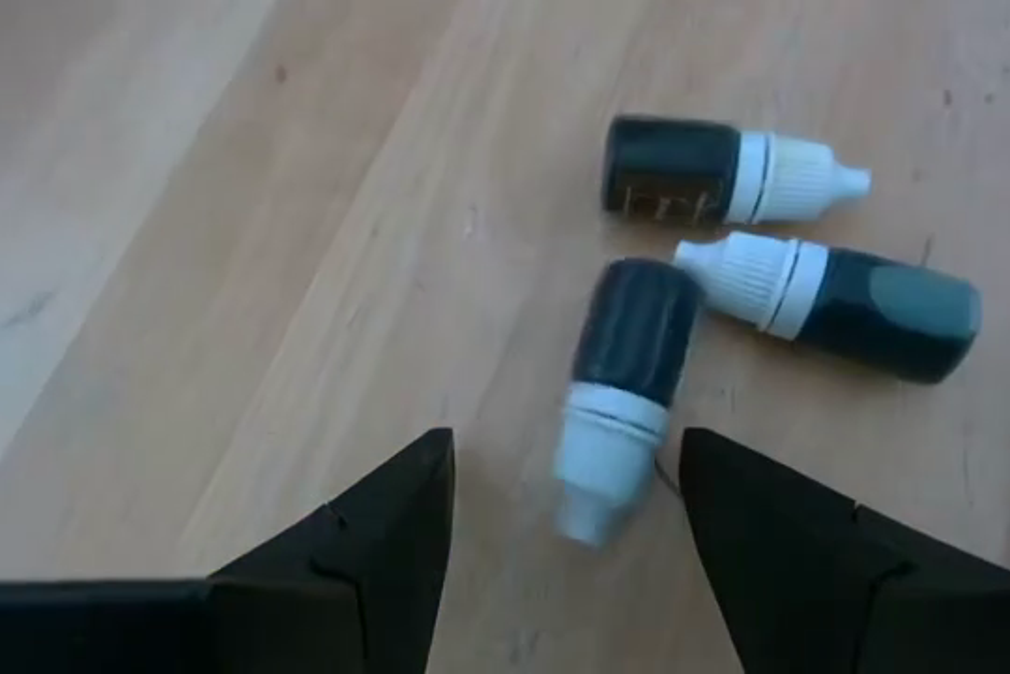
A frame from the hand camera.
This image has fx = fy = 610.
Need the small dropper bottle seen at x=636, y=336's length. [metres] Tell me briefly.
around 0.050 m
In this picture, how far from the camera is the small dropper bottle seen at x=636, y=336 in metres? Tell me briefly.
That's 0.103 m.
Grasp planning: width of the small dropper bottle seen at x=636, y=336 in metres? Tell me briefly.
roughly 0.017 m
